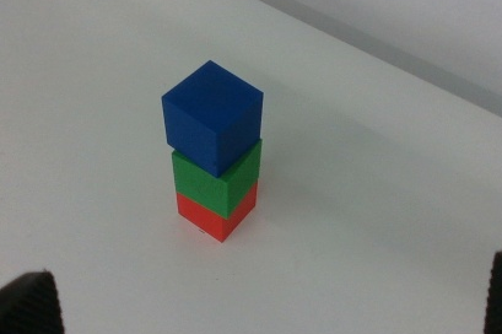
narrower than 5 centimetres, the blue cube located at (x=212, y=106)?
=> No.
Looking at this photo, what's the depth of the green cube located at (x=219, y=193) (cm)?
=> ~42.6 centimetres.
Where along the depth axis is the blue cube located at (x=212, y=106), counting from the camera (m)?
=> ~0.381 metres.
